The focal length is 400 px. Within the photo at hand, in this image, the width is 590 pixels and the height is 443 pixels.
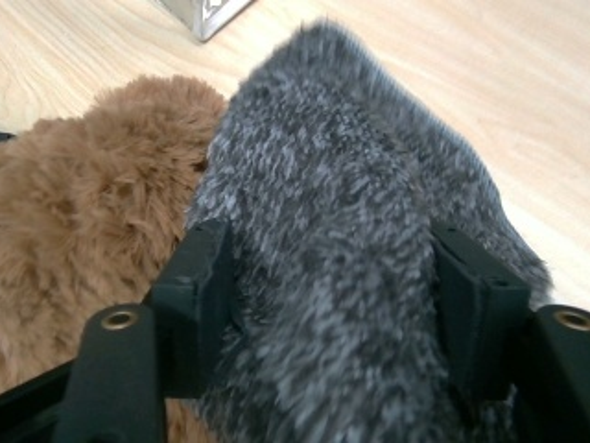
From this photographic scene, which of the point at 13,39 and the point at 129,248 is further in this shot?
the point at 13,39

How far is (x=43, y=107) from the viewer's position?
0.275 metres

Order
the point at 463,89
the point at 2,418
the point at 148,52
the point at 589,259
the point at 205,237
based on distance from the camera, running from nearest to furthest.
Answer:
the point at 2,418, the point at 205,237, the point at 589,259, the point at 463,89, the point at 148,52

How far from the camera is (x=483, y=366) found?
2.90 inches

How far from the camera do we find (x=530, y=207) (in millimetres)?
227

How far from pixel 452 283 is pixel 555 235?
17.9 cm

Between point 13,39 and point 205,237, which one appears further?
point 13,39

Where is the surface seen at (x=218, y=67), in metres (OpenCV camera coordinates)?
(-0.053, -0.107, 0.275)

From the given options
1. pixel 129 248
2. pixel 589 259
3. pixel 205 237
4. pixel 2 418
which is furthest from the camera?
pixel 589 259

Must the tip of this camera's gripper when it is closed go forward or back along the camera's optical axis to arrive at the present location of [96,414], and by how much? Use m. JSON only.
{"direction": "back", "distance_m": 0.065}

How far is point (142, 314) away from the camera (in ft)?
0.222

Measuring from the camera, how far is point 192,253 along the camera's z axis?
8.3 cm

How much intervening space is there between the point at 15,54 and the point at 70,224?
24.7 centimetres

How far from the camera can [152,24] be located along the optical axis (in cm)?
29.3

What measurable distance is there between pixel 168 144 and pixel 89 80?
7.18 inches

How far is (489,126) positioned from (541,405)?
0.219 meters

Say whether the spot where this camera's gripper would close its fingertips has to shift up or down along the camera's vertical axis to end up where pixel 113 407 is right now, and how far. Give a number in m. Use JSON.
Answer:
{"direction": "down", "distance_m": 0.017}

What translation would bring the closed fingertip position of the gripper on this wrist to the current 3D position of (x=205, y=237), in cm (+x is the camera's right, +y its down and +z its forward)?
(-2.6, -0.3, -2.2)

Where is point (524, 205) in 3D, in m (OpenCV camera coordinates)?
(0.129, -0.009, 0.228)

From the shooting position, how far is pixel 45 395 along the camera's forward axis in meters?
0.064

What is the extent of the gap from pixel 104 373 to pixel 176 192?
8.3cm

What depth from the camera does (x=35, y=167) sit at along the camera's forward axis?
13.6cm

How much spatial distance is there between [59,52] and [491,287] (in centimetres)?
33.3

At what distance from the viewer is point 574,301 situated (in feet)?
0.685

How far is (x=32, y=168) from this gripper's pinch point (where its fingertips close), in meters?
0.102

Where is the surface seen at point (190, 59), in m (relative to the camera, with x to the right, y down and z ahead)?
(-0.073, -0.114, 0.280)

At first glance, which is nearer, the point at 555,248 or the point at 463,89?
the point at 555,248
